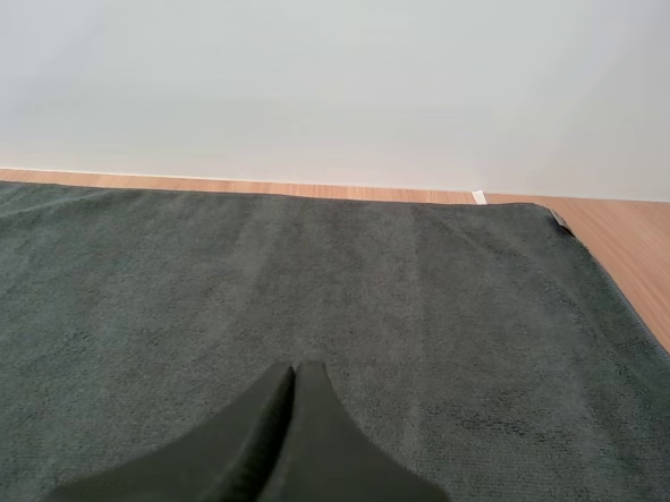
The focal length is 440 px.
Input: For this image, determine the depth of pixel x=116, y=266. I need it in inches.
Output: About 13.5 inches.
Input: Tell me the distance from the viewpoint to pixel x=329, y=347. I need it in inches.
Output: Somewhere near 11.2 inches.
Input: From the camera, how far is pixel x=612, y=192, in inches?
Output: Depth: 18.7 inches.
Input: How far away does pixel x=448, y=369 sit from the point where this was shot, in inches?
Output: Maybe 10.7 inches.
